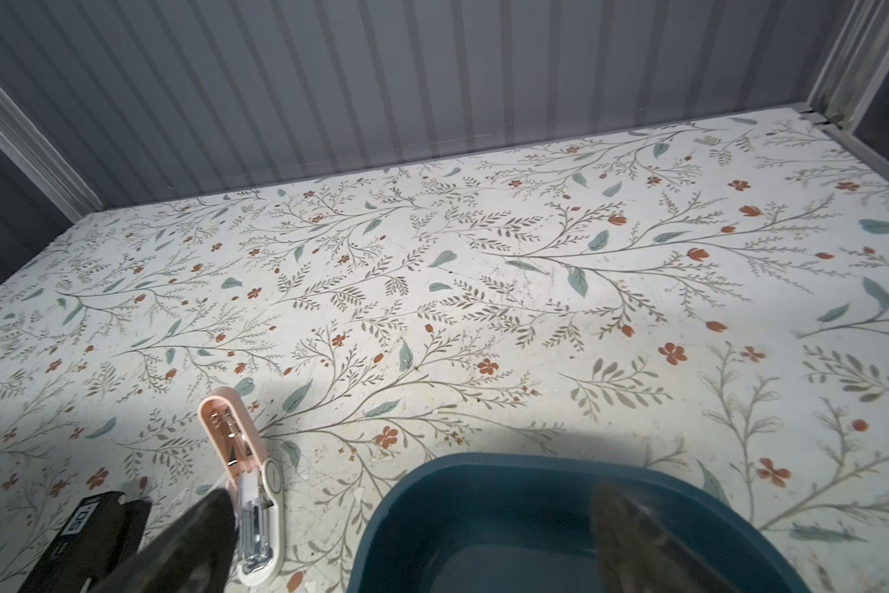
Which direction, left or right, do you sweep the pink stapler to get it farther from the gripper, as the camera sees it?
1: left 2: right
1
To look directly at the pink stapler, should a person facing the camera head-on turn right or left?
1: right 2: left
1
